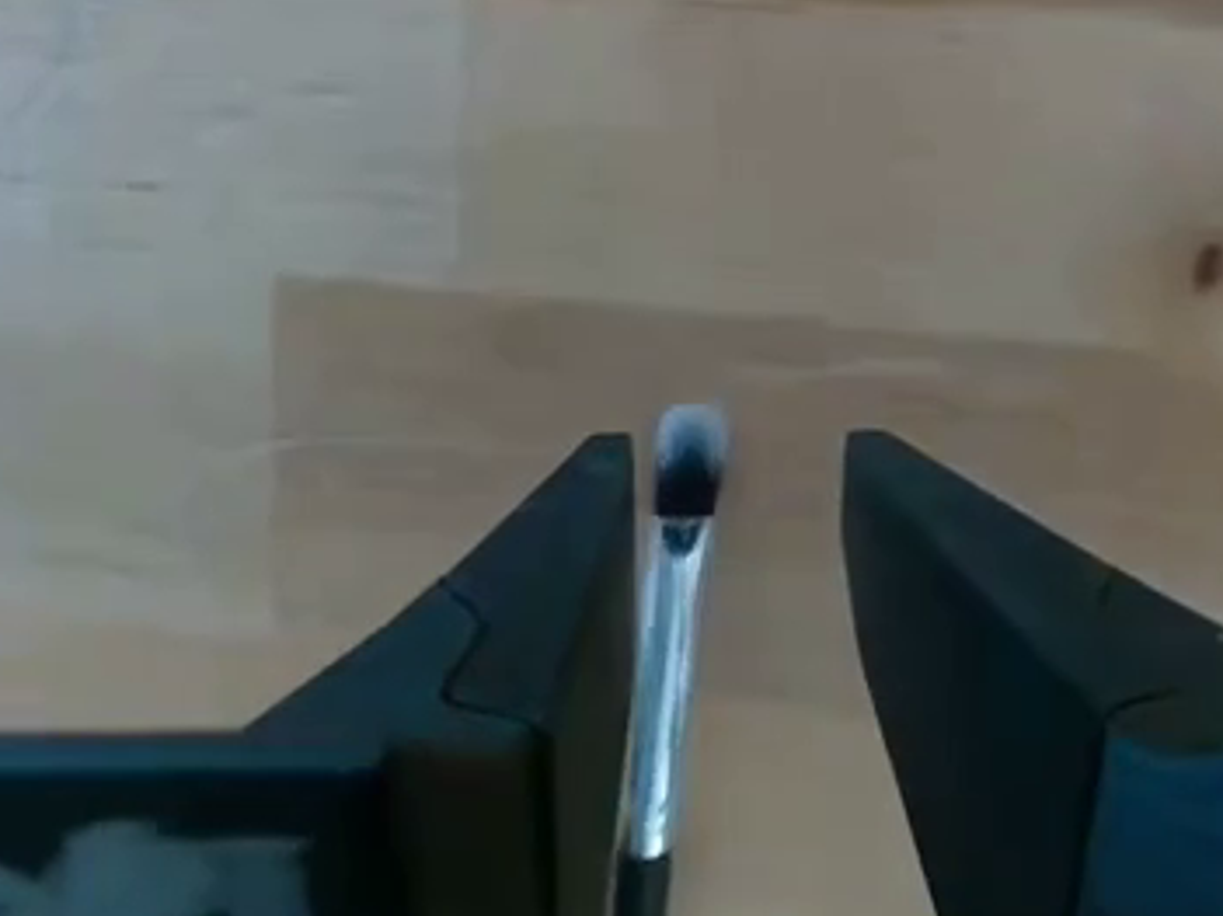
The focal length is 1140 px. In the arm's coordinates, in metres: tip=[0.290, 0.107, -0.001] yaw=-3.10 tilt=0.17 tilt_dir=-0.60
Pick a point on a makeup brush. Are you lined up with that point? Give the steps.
Makeup brush: pixel (667, 593)
Spot straight below the gripper: (767, 443)
Error right in the picture ~ -0.011 m
Error up in the picture ~ -0.018 m
Picture right, in the arm's axes = (cos(yaw), sin(yaw)) = (cos(-3.10), sin(-3.10)) = (-0.999, -0.042)
Picture up, in the arm's axes = (-sin(yaw), cos(yaw)) = (0.042, -0.999)
Move = error right * picture right + error up * picture up = -0.011 * (-0.999, -0.042) + (-0.018) * (0.042, -0.999) = (0.010, 0.018) m
Target = tip + move = (0.290, 0.107) + (0.010, 0.018) = (0.300, 0.125) m
Distance to move = sqrt(0.010**2 + 0.018**2) = 0.021 m
Lined up (within 0.02 m)? 0.021 >= 0.02, so no
